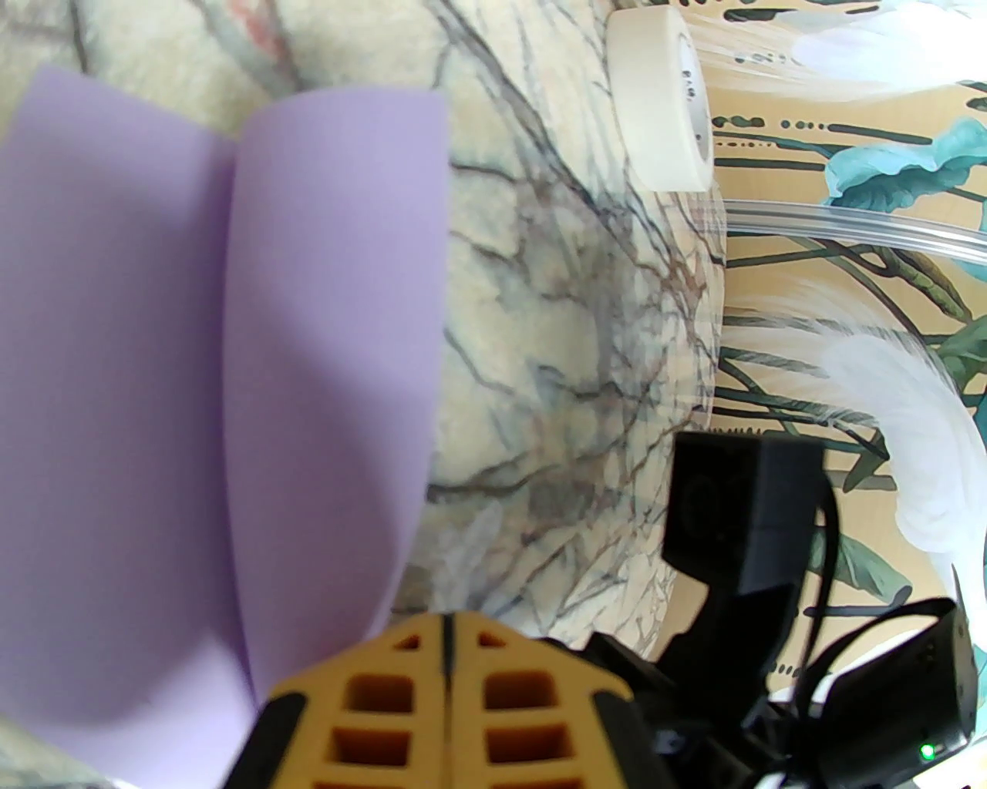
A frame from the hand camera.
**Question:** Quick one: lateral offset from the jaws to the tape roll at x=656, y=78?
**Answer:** 11.6 cm to the right

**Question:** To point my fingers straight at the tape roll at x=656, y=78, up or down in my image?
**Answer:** up

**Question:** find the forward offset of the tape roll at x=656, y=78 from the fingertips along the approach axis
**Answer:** around 18.3 cm

